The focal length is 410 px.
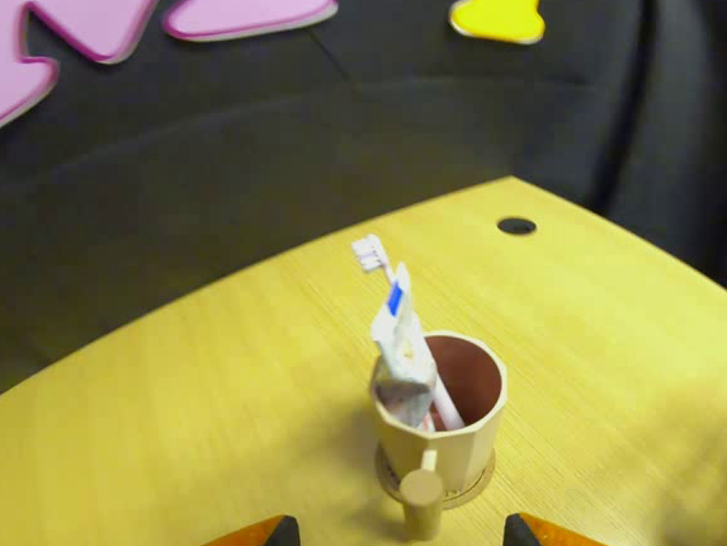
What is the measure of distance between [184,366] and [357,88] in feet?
1.164

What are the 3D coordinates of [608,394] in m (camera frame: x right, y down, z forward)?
(0.212, 0.111, 0.290)

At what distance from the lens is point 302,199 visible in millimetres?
439

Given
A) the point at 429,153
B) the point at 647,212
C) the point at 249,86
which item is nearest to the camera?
the point at 249,86

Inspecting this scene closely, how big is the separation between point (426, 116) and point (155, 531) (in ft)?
1.752

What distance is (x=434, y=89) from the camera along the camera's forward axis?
1.360 feet

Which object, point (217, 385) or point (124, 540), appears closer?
point (124, 540)

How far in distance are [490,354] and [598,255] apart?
1.071 ft

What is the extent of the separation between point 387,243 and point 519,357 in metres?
0.232

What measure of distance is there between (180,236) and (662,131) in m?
0.769

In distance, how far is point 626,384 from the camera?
29.5 centimetres

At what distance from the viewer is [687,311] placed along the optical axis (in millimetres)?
359

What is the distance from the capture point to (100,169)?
289 mm

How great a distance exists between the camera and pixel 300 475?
266 mm

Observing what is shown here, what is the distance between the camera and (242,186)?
387 millimetres

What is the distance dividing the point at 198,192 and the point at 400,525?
0.365m

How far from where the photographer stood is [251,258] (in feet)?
1.513

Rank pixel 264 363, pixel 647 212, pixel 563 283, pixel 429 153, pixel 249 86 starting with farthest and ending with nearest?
pixel 647 212, pixel 429 153, pixel 563 283, pixel 264 363, pixel 249 86

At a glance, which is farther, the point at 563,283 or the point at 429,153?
the point at 429,153

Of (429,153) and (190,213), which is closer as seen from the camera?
(190,213)

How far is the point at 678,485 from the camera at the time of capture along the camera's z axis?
8.06 inches

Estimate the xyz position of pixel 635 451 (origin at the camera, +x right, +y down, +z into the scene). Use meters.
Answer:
(0.217, 0.152, 0.240)

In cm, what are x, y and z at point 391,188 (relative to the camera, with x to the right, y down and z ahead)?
(3.3, -12.2, 50.3)
